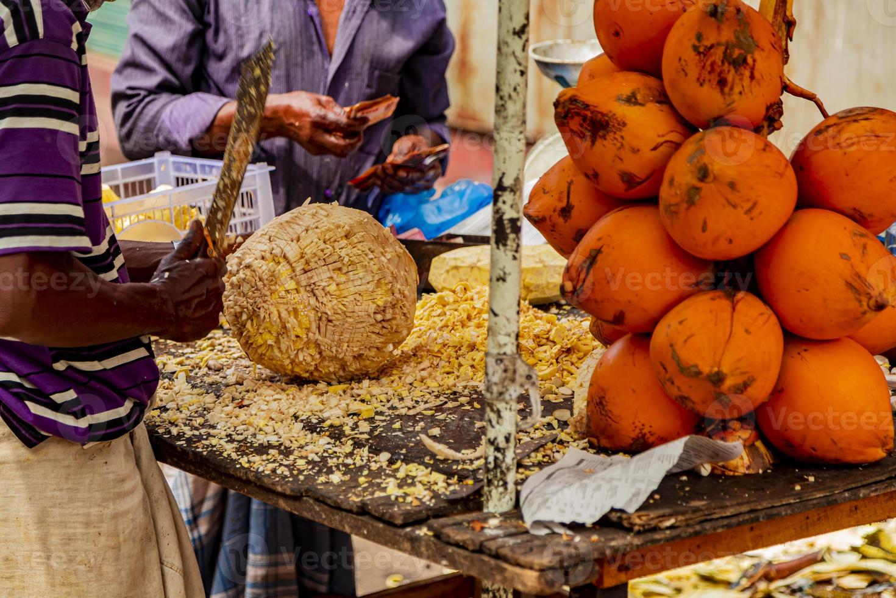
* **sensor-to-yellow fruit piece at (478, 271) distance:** 1.95 m.
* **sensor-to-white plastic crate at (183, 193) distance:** 2.00 m.
